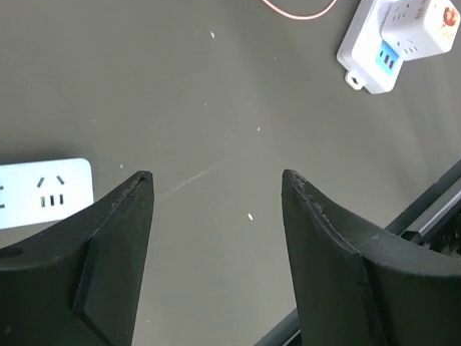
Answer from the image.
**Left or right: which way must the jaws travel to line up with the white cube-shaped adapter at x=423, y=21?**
right

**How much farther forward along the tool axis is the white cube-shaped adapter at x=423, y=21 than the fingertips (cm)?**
28.2

